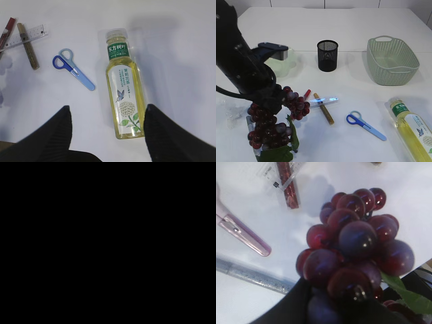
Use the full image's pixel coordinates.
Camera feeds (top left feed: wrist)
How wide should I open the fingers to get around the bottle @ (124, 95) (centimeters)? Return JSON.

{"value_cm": 6.0}

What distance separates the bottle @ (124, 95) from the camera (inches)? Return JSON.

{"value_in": 11.3}

